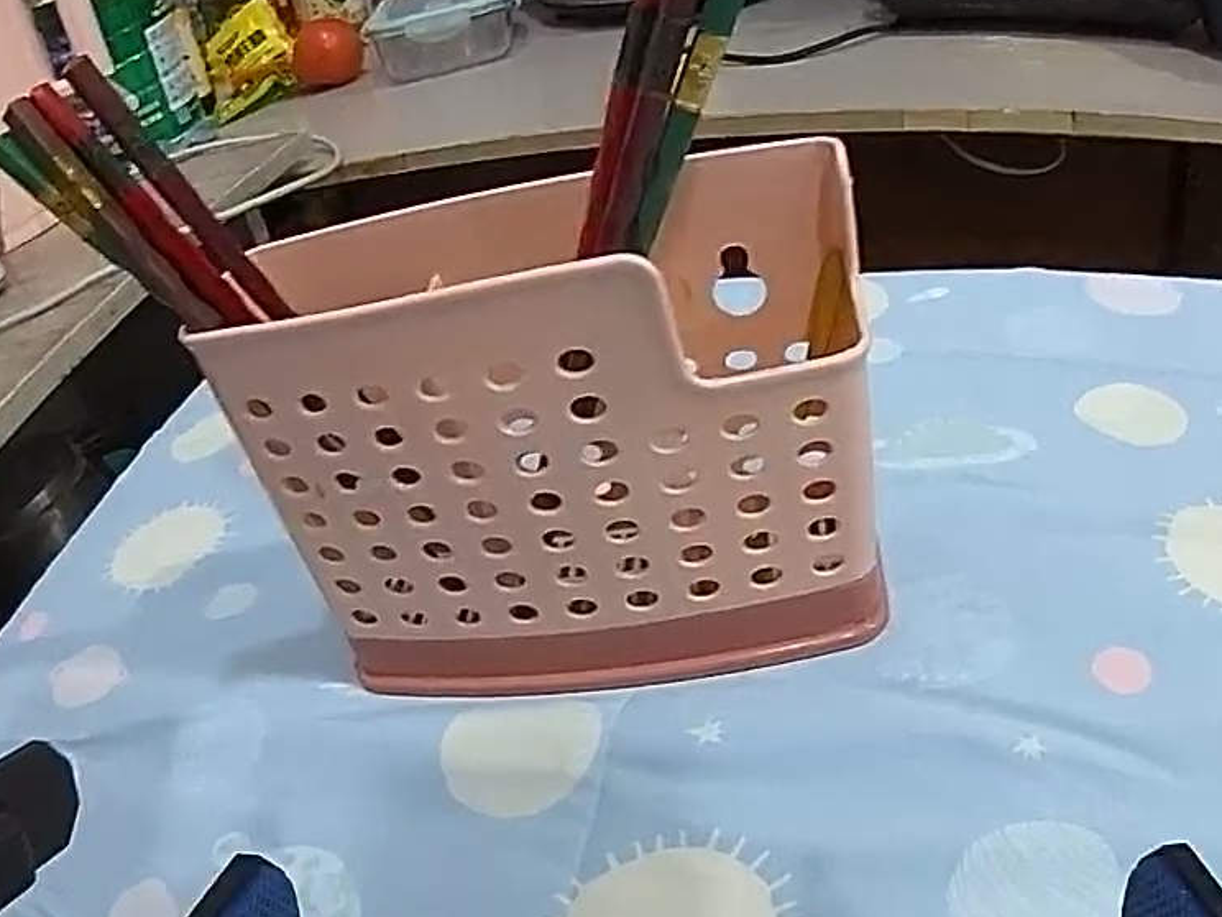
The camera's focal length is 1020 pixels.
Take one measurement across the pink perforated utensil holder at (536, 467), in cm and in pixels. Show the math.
Real size ≈ 15.9 cm
Opposite edges: (507, 189), (588, 688)
Size in the image = √((588 - 507)² + (688 - 189)²) = 506 px
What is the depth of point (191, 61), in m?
0.858
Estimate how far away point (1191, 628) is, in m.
0.306
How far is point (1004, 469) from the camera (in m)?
0.378
